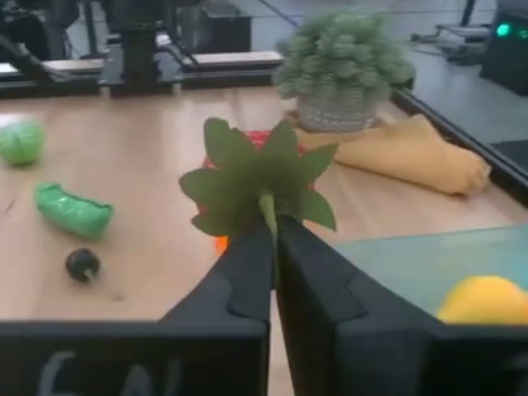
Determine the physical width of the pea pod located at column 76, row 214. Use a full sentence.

The true width of the pea pod located at column 76, row 214 is 2.9 cm.

